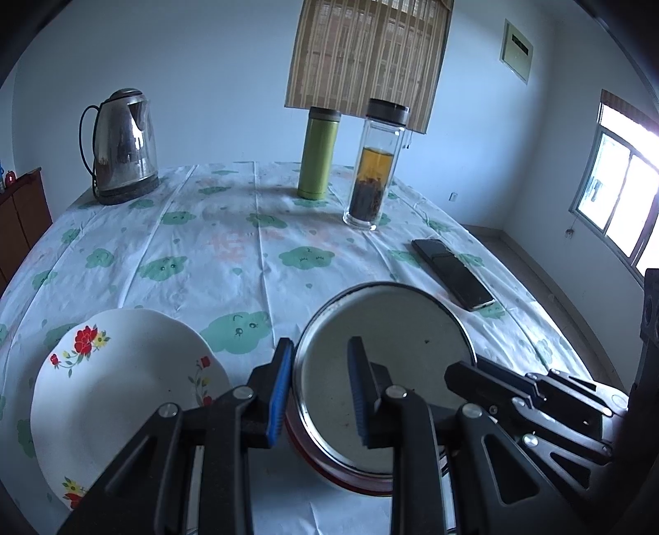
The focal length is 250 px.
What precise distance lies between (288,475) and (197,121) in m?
1.818

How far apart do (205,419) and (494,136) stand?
289.9 cm

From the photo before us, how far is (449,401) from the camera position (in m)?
0.118

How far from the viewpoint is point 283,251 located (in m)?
0.328

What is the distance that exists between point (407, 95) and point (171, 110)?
1.709 meters

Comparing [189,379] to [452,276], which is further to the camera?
[452,276]

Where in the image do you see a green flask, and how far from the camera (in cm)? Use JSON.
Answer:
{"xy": [319, 154], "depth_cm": 42.5}

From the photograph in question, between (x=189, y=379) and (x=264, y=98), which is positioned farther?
(x=264, y=98)

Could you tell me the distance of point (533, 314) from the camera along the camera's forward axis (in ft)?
1.041

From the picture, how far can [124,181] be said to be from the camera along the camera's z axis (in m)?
0.372

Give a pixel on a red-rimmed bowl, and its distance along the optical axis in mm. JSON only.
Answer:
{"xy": [342, 473], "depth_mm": 94}

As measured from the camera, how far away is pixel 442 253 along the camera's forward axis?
0.387 meters

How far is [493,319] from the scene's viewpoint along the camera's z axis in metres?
0.293

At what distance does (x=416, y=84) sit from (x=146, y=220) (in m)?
2.060

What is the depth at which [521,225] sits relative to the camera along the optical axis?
2397mm

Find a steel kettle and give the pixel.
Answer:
[122, 148]

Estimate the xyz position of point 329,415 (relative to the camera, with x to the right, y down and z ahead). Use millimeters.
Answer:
(4, 66, 112)

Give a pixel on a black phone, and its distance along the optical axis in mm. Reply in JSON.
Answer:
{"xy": [453, 274], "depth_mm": 348}

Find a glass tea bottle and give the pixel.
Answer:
(375,165)

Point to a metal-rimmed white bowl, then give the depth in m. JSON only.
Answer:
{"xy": [412, 326], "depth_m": 0.139}

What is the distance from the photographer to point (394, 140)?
324 millimetres

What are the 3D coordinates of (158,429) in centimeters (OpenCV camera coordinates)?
(-5.0, 4.5, 5.5)

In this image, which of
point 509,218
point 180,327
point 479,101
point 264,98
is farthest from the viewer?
point 509,218
